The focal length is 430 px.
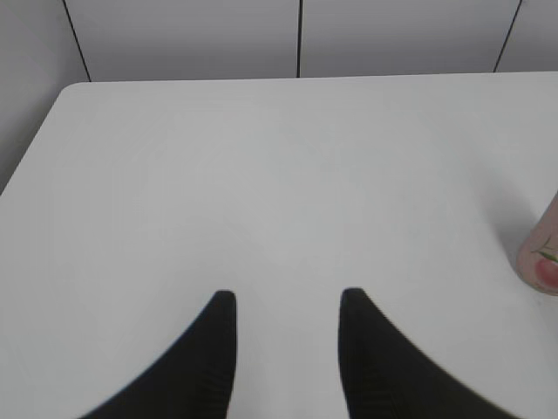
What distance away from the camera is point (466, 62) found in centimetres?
66.0

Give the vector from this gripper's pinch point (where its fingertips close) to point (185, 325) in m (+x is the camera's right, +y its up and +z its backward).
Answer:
(-0.076, -0.065, -0.208)

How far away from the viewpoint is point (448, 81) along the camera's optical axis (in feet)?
2.013

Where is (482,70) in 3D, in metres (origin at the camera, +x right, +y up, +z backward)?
(0.312, 0.198, -0.671)

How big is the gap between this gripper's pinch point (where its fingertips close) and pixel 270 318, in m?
0.222

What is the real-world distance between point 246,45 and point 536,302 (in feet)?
1.587

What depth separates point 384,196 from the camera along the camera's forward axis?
0.435m

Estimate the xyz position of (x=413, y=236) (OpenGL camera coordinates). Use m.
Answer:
(0.122, -0.036, -0.398)

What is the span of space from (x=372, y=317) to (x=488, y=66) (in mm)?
681

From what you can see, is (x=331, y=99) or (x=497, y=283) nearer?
(x=497, y=283)

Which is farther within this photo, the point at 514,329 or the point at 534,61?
the point at 534,61

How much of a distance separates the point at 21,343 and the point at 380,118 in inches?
17.30

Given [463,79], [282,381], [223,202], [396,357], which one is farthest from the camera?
[463,79]

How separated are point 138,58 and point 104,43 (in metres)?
0.048

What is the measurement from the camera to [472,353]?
31.6 cm

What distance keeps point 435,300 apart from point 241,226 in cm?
18.0

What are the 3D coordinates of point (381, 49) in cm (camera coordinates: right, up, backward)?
(14.8, 22.0, -63.8)

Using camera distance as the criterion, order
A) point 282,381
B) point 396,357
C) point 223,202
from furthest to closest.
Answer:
point 223,202 → point 282,381 → point 396,357

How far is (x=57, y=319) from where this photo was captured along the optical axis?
1.079ft

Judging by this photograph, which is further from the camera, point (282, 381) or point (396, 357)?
point (282, 381)

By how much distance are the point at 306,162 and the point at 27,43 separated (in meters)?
0.362

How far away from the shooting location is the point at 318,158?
1.574 feet

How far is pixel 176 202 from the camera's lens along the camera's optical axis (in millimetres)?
423

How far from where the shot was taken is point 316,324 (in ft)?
1.084

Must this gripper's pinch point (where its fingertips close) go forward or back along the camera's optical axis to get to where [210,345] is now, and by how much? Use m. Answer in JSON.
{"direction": "back", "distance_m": 0.032}

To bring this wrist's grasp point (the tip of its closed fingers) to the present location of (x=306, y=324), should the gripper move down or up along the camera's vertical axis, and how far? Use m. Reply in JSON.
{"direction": "down", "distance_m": 0.065}

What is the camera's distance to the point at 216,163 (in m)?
0.470
